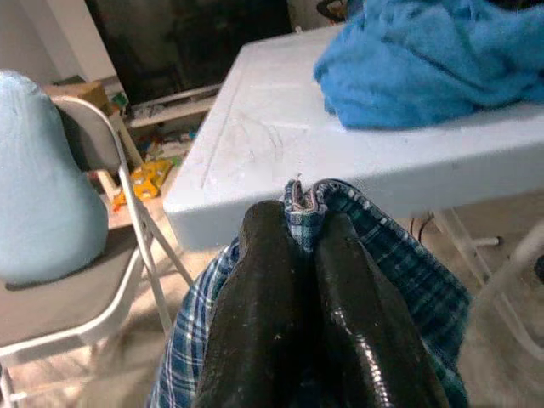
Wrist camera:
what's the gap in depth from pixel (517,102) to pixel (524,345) 18in
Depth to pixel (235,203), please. 10in
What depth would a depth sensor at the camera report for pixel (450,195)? 10in
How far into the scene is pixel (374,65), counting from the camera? 11in
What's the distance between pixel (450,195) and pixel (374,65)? 5in
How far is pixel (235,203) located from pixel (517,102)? 9in
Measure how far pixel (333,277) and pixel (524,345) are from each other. 35in
